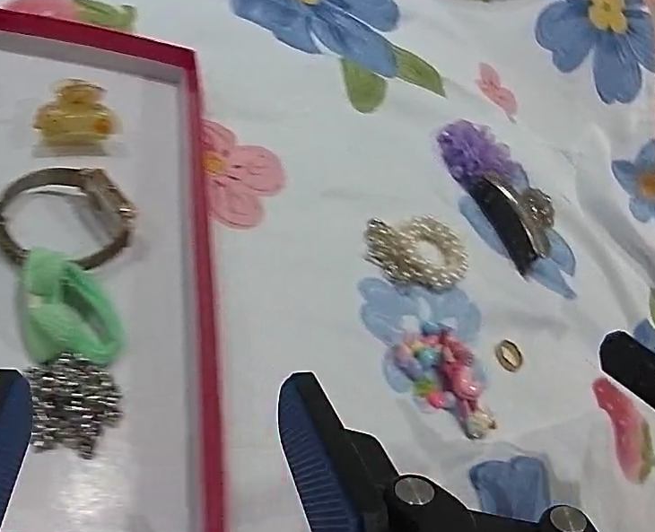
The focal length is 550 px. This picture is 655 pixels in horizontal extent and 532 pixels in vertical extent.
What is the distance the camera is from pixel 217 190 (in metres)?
0.309

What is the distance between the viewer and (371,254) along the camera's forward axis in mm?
349

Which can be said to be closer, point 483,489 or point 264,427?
point 264,427

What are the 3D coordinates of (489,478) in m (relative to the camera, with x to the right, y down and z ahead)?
(0.095, 0.113, 0.280)

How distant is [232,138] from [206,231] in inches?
4.37

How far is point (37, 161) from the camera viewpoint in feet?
0.823

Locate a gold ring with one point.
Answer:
(508,354)

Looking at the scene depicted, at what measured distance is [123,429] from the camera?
202 millimetres

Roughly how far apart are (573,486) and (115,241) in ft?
1.082

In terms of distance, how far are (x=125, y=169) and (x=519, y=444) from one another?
0.977ft

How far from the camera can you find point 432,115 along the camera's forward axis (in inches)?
20.33

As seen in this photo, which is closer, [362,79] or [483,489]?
[483,489]

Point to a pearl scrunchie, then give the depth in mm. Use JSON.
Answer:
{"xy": [414, 250], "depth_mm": 368}

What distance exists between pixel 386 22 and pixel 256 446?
1.615 ft

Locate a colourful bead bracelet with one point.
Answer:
(441, 370)

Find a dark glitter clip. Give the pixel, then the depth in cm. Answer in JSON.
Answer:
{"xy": [513, 213], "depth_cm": 46.1}

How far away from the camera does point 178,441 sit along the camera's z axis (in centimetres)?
21.1

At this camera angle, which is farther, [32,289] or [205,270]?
[205,270]

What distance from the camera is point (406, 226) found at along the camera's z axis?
38.4 centimetres

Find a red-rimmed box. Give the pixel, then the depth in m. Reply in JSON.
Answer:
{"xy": [204, 282], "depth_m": 0.236}

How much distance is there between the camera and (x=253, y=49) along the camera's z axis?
392 mm

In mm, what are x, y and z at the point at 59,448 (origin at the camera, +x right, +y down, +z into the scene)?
(-97, 71, 183)
